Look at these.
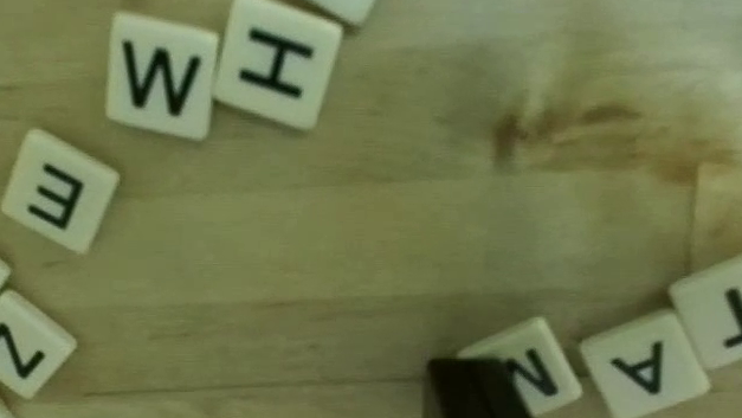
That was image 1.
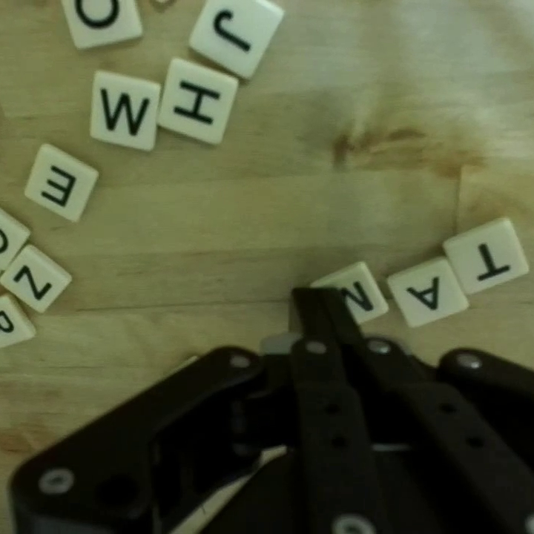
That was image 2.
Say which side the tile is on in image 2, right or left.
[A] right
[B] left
[A]
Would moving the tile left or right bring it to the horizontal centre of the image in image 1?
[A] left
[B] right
[A]
